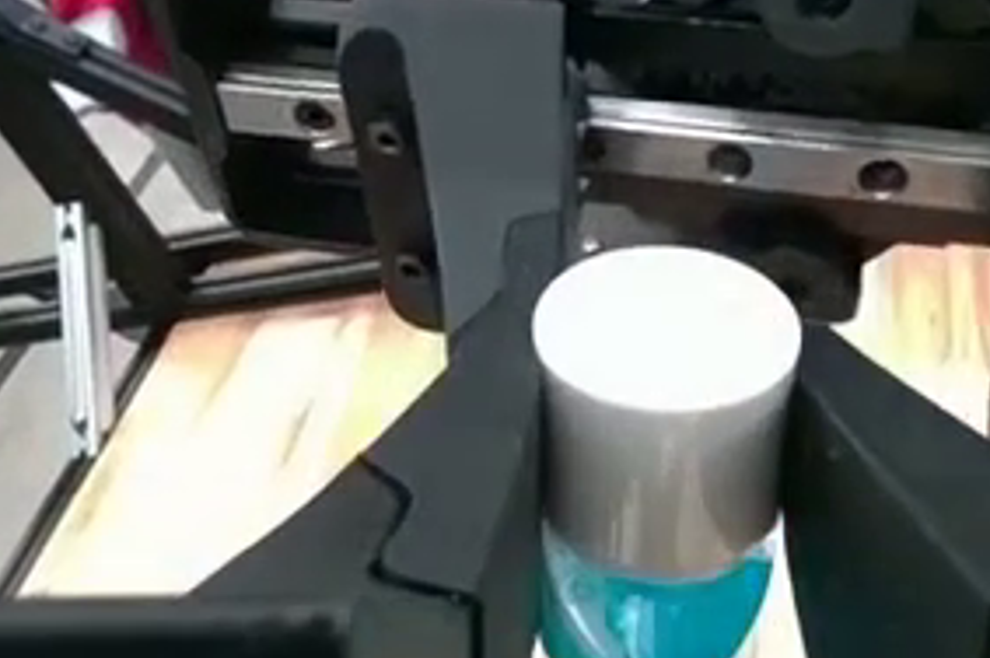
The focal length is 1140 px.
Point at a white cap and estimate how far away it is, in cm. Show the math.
Pixel: (662, 323)
Edge pixels: (666, 250), (666, 575)
Size in pixels = 575 − 250 = 325 px
Real size ≈ 2.8 cm
Distance = focal length × real size ÷ size in pixels = 1140 × 2.8 ÷ 325 = 9.8 cm
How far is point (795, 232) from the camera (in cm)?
16.2
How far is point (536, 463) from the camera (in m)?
0.087
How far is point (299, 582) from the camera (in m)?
0.060
